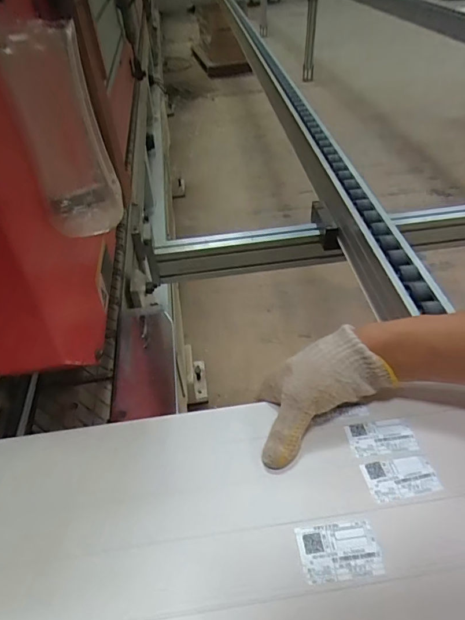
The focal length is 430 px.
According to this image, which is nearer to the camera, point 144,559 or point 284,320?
point 144,559

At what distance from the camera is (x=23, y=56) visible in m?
0.26

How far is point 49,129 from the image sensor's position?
0.983ft

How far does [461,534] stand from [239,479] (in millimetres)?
175

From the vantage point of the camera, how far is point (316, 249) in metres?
0.89

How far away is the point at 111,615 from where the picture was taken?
0.999 ft

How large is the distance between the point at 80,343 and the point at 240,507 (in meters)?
0.20

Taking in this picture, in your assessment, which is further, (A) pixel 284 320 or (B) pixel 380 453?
(A) pixel 284 320

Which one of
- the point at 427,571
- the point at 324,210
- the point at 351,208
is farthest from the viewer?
the point at 324,210

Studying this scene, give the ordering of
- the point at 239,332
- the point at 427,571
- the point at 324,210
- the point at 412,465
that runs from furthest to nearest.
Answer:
the point at 239,332 > the point at 324,210 > the point at 412,465 > the point at 427,571

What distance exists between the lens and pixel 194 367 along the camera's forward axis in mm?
1643

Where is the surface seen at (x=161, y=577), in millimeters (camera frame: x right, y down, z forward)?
(-52, 196, 322)

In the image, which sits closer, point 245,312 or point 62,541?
point 62,541

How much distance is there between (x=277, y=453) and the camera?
0.38 meters

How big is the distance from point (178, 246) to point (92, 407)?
475 mm

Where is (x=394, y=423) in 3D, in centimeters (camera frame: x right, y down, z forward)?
(14.9, 10.5, 40.6)

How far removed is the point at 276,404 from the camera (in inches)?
16.80

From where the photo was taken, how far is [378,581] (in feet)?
1.04

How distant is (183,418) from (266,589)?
6.21 inches

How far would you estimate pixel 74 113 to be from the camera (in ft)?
0.98

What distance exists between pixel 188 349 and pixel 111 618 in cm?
133.6

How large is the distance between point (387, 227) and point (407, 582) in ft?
1.65

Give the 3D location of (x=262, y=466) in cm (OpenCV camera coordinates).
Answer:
(2.6, 13.6, 38.1)
